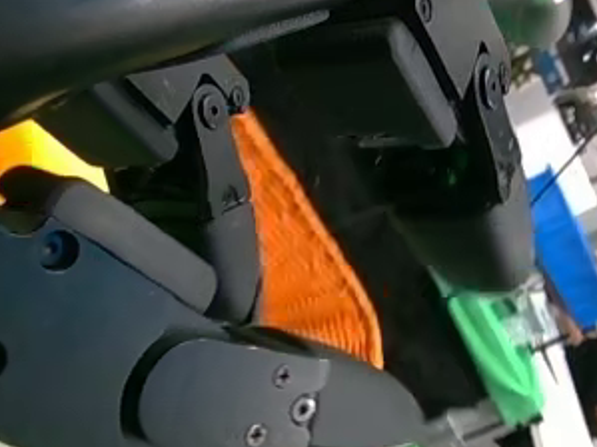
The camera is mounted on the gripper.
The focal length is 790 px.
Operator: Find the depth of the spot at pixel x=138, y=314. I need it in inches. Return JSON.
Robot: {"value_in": 4}
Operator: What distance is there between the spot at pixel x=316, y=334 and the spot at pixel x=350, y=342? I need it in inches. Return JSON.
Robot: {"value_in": 1}
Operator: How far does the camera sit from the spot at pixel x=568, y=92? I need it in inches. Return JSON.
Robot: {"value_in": 229}
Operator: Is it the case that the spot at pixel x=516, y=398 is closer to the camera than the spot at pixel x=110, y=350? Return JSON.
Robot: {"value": false}
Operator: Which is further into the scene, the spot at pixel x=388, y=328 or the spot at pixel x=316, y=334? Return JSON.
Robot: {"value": "spot at pixel x=388, y=328"}
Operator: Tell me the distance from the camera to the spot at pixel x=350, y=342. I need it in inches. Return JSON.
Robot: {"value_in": 23}
